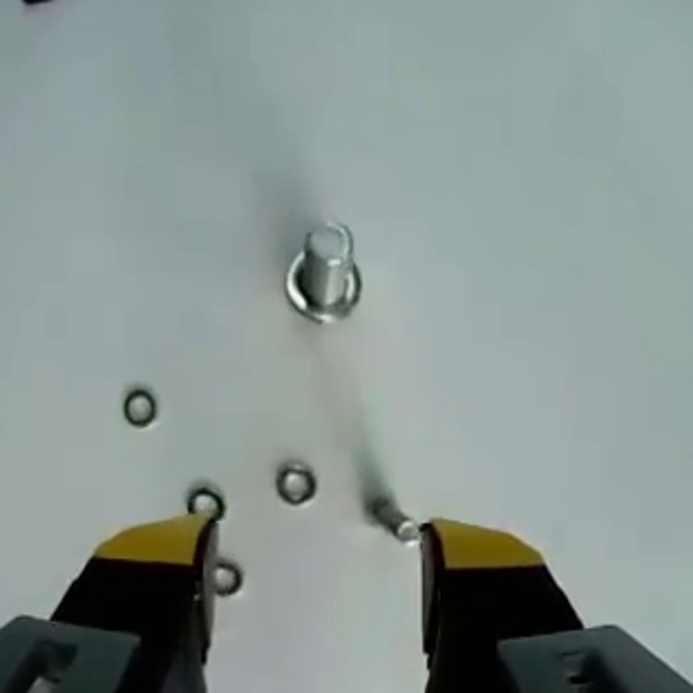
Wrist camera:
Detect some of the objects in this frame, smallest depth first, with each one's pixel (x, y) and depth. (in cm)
1. small silver screw: [325, 271], 18.3 cm
2. silver metal bolt: [323, 282], 19.3 cm
3. small metal nut: [226, 575], 20.1 cm
4. small metal nut: [202, 497], 21.1 cm
5. small metal nut: [296, 483], 21.2 cm
6. small metal nut: [141, 405], 22.3 cm

